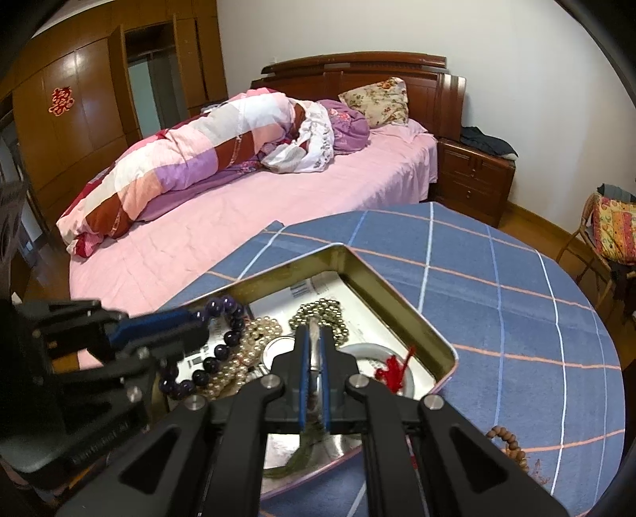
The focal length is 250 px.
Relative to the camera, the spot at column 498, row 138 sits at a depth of 1.153 m.
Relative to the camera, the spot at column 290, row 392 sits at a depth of 0.076 m.
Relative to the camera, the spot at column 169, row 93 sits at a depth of 1.971 m.
